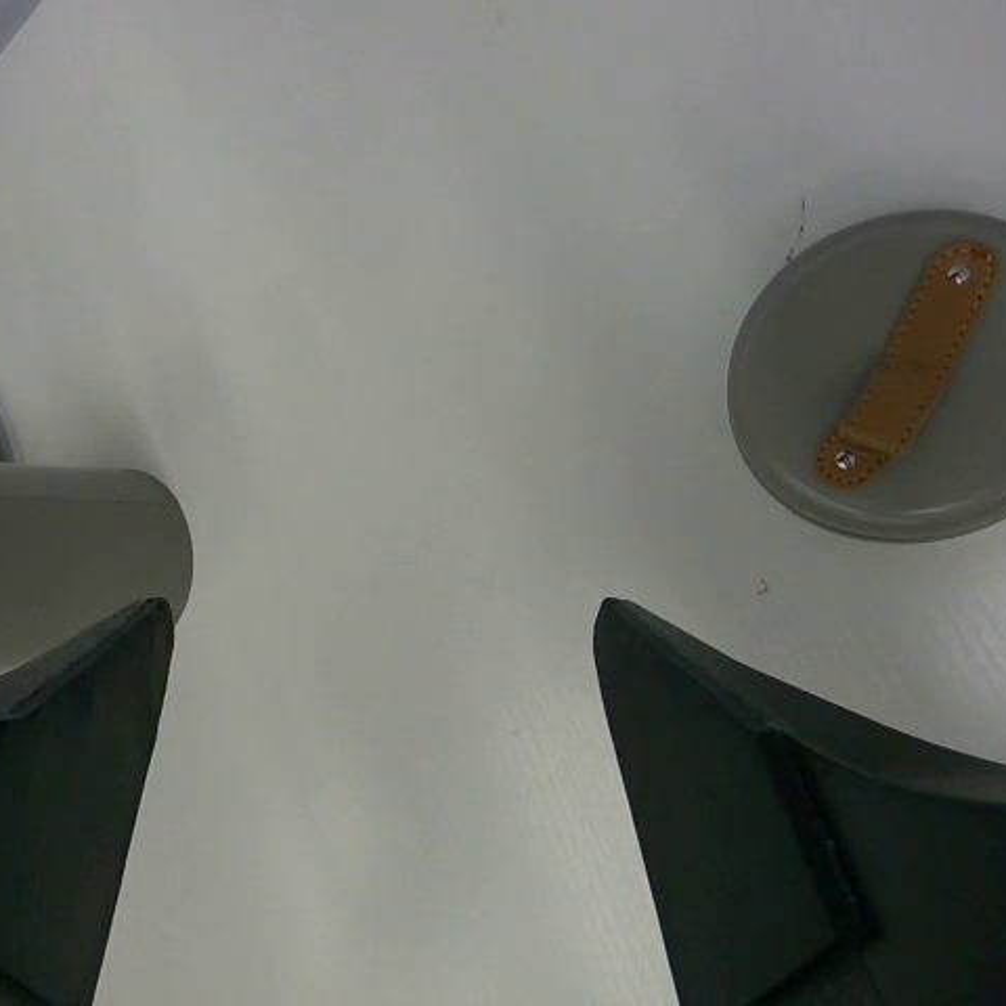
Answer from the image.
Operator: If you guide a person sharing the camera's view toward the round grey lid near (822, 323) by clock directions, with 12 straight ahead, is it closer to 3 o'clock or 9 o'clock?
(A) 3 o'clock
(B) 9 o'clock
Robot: A
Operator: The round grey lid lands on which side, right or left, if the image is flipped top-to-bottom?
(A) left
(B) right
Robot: B
